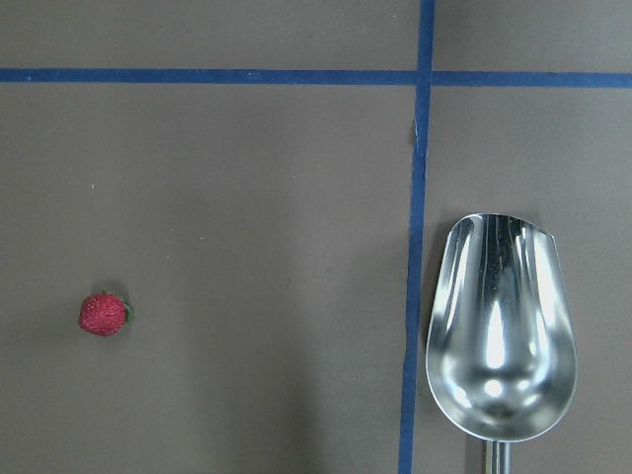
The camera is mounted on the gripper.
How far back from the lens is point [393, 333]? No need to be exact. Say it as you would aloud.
thirty-four centimetres

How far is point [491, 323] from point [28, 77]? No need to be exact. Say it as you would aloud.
thirty-eight centimetres

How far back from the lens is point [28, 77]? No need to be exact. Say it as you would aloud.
thirty-four centimetres

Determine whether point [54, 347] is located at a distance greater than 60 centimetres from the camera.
no

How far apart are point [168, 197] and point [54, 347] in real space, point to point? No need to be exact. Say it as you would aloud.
fifteen centimetres

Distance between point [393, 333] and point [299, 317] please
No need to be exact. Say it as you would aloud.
seven centimetres

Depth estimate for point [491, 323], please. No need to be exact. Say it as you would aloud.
thirty-two centimetres

